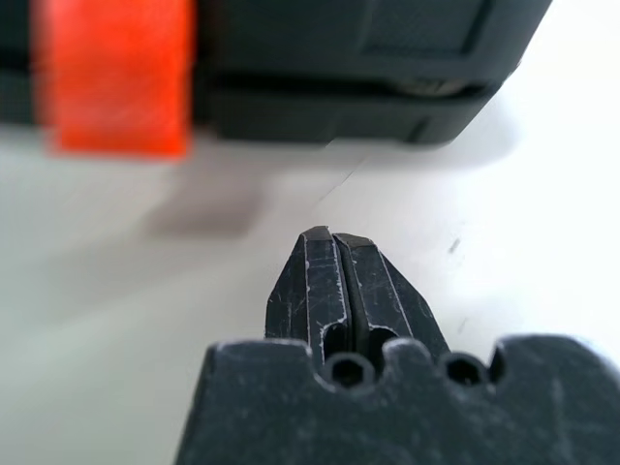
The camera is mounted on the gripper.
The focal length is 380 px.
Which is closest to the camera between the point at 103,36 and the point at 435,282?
the point at 103,36
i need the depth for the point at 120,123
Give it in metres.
0.076 meters
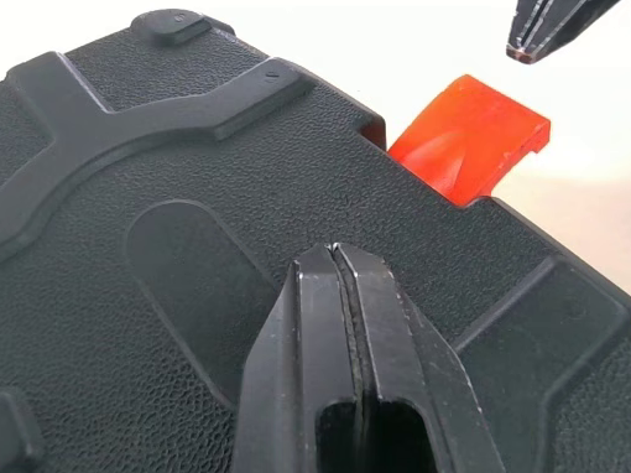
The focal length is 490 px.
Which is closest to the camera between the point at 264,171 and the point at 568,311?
the point at 568,311
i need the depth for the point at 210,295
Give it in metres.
0.105 meters
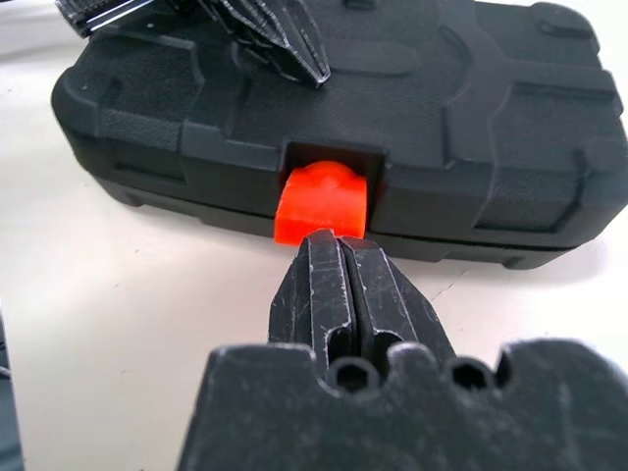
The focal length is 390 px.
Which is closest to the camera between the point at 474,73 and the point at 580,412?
the point at 580,412
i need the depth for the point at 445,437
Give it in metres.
0.042 meters
